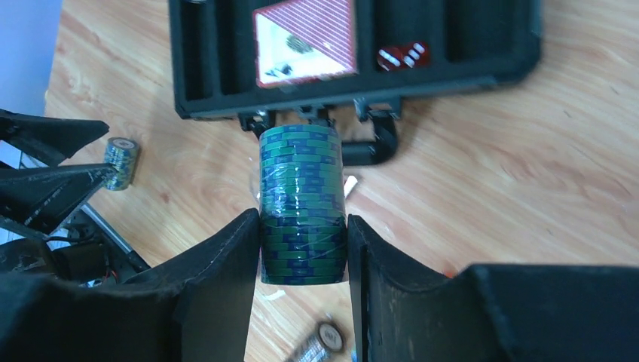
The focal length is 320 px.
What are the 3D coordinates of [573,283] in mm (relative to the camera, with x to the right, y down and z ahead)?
(27, 11, 33)

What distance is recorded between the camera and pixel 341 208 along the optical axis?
147mm

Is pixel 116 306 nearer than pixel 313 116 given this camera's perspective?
Yes

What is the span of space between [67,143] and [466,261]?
424 mm

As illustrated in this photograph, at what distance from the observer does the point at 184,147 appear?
0.424 m

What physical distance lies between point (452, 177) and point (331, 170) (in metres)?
0.170

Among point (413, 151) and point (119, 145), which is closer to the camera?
point (413, 151)

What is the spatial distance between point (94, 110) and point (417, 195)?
511mm

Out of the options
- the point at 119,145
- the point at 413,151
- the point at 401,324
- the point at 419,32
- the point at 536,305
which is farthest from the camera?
the point at 119,145

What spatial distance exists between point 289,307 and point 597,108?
13.17 inches

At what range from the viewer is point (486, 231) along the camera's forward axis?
0.268m

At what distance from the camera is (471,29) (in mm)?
220

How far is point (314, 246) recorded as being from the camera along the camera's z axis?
135mm

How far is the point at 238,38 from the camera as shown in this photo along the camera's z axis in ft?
1.068

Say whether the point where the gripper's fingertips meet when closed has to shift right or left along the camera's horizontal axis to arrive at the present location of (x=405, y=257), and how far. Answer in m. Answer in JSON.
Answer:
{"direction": "right", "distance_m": 0.031}

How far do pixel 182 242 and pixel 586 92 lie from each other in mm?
459

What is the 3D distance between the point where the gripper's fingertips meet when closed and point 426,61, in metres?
0.156

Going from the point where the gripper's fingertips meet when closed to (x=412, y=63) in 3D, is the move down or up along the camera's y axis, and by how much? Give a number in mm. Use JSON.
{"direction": "up", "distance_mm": 102}

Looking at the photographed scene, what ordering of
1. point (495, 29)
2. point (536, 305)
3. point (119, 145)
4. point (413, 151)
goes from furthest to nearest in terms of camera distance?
1. point (119, 145)
2. point (413, 151)
3. point (495, 29)
4. point (536, 305)

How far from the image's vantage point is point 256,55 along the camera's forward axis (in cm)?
28.4

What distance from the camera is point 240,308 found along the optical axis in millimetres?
111

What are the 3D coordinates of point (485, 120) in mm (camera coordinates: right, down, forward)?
(138, -48, 261)

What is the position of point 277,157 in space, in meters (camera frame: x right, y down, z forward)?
(-0.017, -0.010, 0.146)

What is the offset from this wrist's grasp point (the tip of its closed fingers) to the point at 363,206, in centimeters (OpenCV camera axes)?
(5.2, 0.8, 16.7)

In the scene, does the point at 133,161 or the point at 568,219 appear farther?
the point at 133,161

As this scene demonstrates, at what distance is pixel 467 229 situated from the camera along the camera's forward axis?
27.5 cm

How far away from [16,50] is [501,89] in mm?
725
